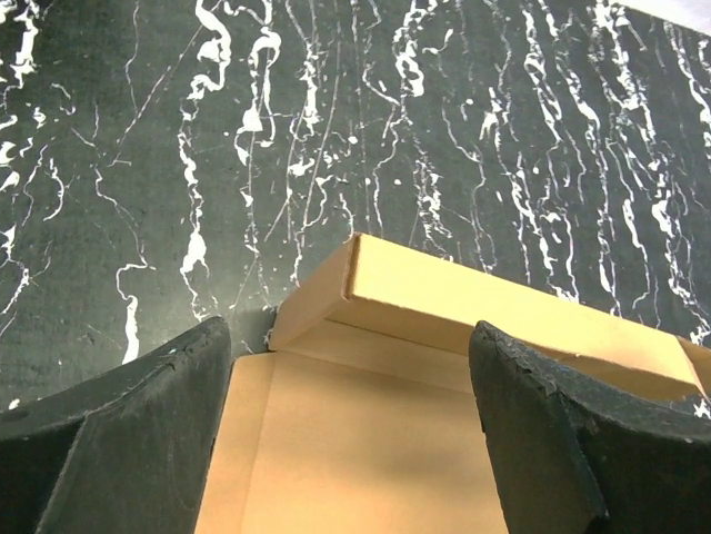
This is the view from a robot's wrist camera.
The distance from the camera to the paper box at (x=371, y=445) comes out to 32.0 centimetres.
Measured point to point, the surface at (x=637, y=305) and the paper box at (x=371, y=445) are 30.9 centimetres apart.
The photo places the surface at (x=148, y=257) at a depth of 29.8 centimetres.
